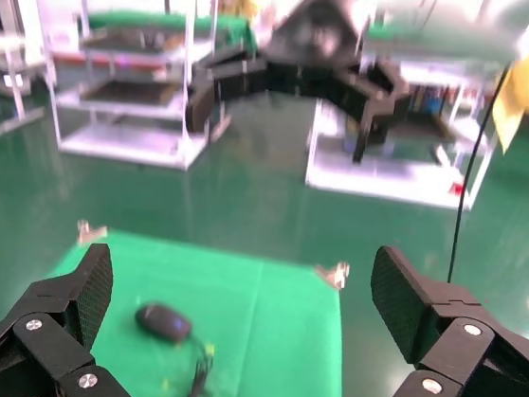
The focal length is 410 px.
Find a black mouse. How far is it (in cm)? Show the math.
Position in the image: (158, 319)
Opposite edges: (138, 309), (188, 334)
Apparent span = sqrt((188 - 138)^2 + (334 - 309)^2) = 56 px
True span ≈ 9.3 cm
Depth = focal length * true span / apparent span = 410 * 9.3 / 56 = 68.1 cm
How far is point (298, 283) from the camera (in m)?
0.77
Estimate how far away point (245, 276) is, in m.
0.78
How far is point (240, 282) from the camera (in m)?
0.77
